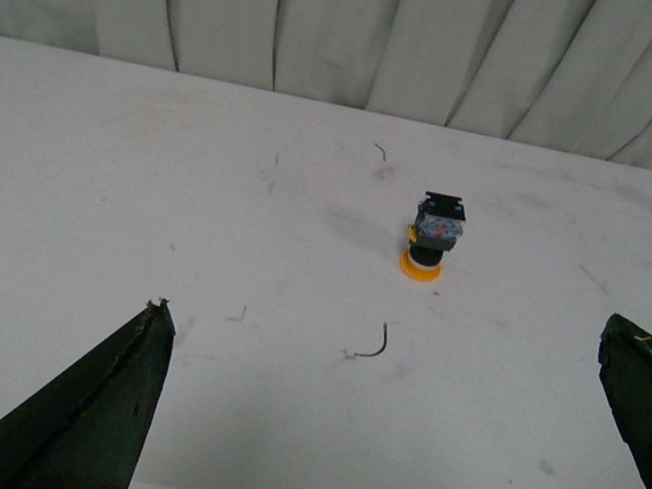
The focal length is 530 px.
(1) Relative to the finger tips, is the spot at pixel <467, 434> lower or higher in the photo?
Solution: In the photo, the spot at pixel <467, 434> appears lower than the finger tips.
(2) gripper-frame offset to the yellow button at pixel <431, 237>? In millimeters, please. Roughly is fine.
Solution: The gripper should go 74 mm right, 179 mm down and 287 mm forward.
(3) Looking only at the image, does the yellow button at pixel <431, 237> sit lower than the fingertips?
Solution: No.
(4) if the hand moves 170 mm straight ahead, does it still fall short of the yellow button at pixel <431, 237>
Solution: Yes
